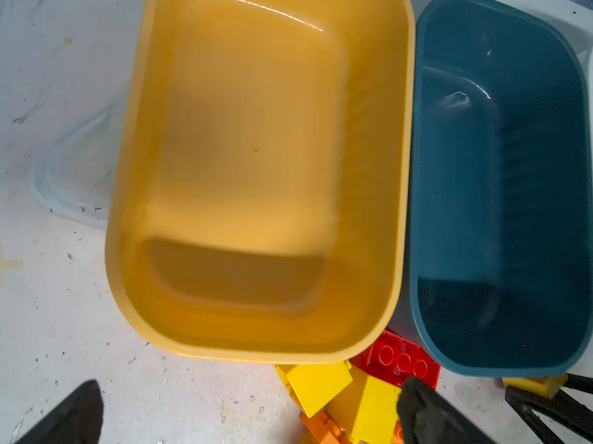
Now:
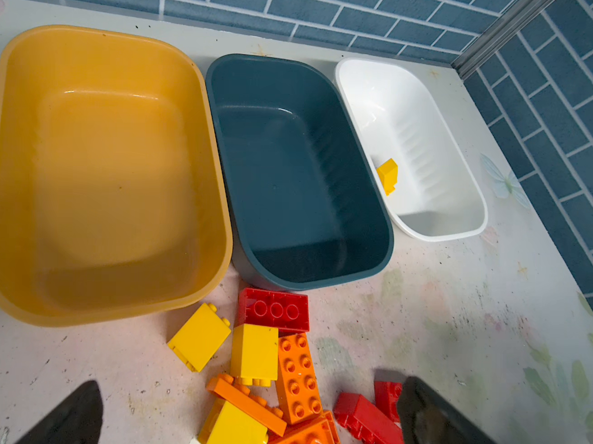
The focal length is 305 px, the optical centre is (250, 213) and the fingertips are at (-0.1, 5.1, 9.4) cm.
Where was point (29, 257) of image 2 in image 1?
[145, 217]
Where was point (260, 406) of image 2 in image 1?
out of view
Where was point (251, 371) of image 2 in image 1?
[362, 433]
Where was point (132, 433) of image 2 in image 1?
[219, 442]
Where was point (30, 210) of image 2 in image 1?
[154, 156]
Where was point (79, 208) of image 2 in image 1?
[206, 166]
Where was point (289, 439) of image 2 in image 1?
out of view
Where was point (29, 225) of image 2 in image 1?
[150, 176]
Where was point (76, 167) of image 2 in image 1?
[211, 108]
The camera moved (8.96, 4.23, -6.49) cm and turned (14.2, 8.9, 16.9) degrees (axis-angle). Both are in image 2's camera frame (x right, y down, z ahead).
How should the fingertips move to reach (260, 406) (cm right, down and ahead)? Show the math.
Match in image 1: out of view, so can't triangulate
Depth ≈ 23.8 cm
Right of the camera ≈ 0.8 cm
Down from the camera ≈ 14.0 cm
Offset = (right, down, depth) − fingertips = (0.8, 14.0, 23.8) − (-0.1, 5.1, 9.4) = (0.9, 8.9, 14.4) cm
Between the fingers? no
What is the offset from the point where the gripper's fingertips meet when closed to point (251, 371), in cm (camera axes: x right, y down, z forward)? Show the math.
Match in image 1: (362, 433)
Lens distortion: small
Without the rotation = (362, 433) rotated by (-14.2, -8.9, -16.9) degrees = (409, 506)
Parallax in x = 409 − 251 = 158 px
Pixels from centre = 409 − 250 = 159 px
Depth = (focal length × move right − pixels from centre × move ahead) ÷ parallax = (305 × 8.96 − 159 × (-6.49)) ÷ 158 = (2732.8 − (-1031.91)) ÷ 158 = 3764.71 ÷ 158 = 23.8 cm
Right of the camera ≈ 0.2 cm
Down from the camera ≈ 11.5 cm
Offset = (right, down, depth) − fingertips = (0.2, 11.5, 23.8) − (-0.1, 5.1, 9.4) = (0.3, 6.4, 14.4) cm
Between the fingers? no
